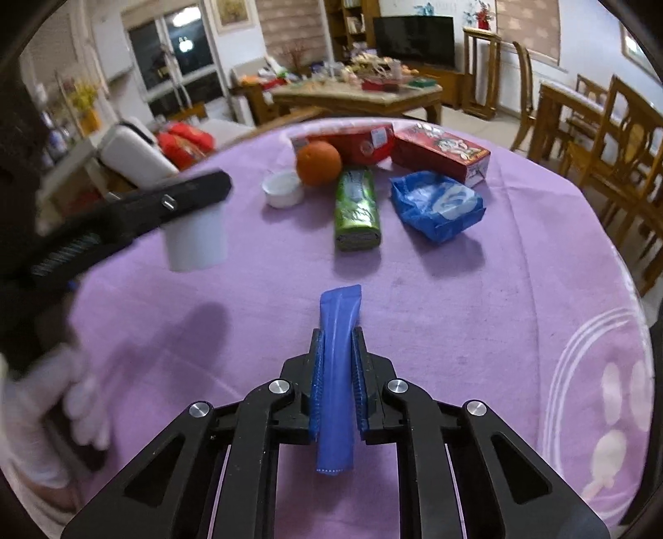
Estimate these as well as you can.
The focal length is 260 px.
Estimate how far from the lens the long blue packet is. In m, please. Digits only.

0.136

